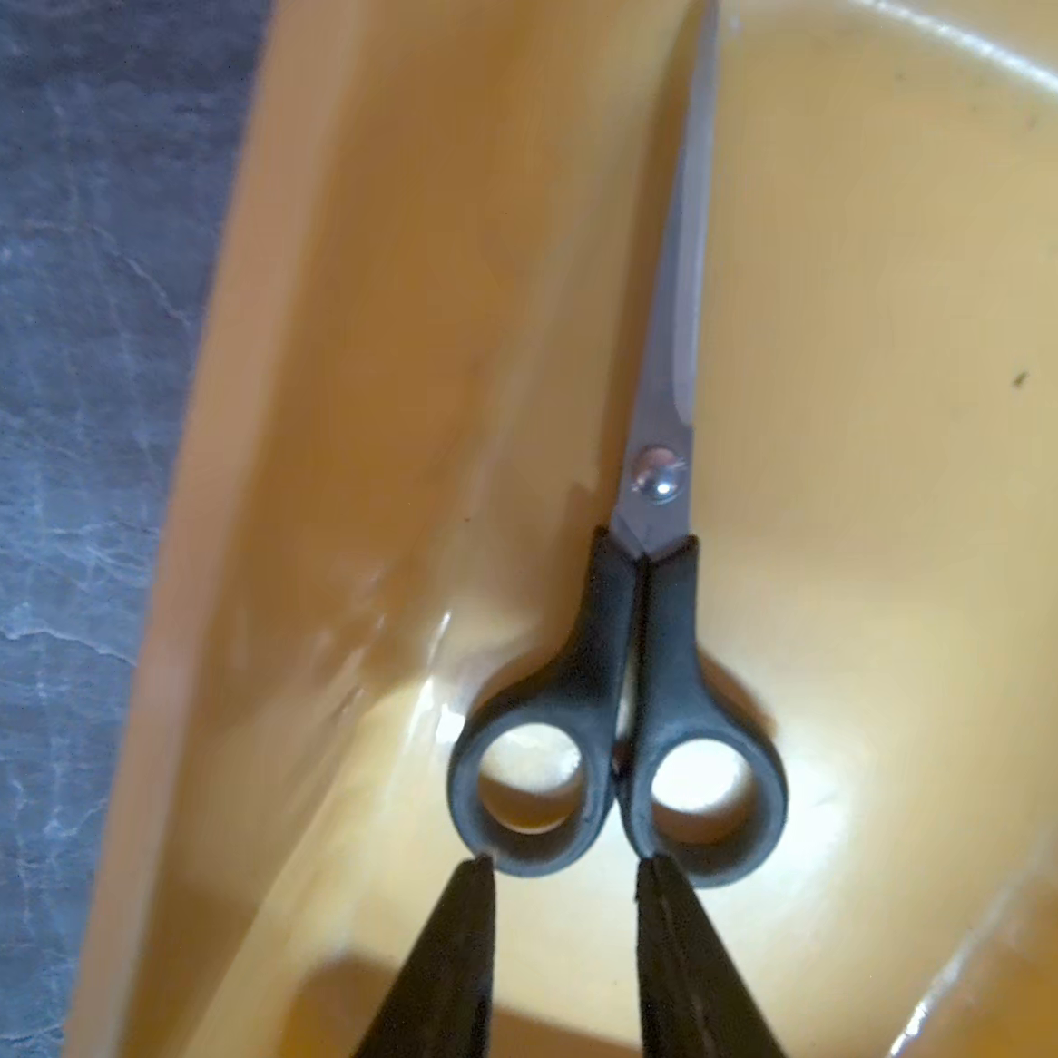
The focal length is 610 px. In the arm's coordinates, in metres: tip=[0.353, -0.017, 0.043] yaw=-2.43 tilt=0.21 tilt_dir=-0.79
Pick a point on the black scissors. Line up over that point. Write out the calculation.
Black scissors: at (641, 580)
Where the gripper would land: (569, 774)
Gap right in the image ~ 0.013 m
Gap up in the image ~ 0.039 m
Image right, in the arm's axes = (cos(yaw), sin(yaw)) = (cos(-2.43), sin(-2.43)) = (-0.757, -0.653)
Image up, in the arm's axes = (-sin(yaw), cos(yaw)) = (0.653, -0.757)
Move = gap right * image right + gap up * image up = 0.013 * (-0.757, -0.653) + 0.039 * (0.653, -0.757) = (0.016, -0.038) m
New position = tip + move = (0.353, -0.017) + (0.016, -0.038) = (0.369, -0.055) m
Distance to move = sqrt(0.016**2 + (-0.038)**2) = 0.041 m
Lined up already (within 0.02 m)? 0.041 >= 0.02, so no
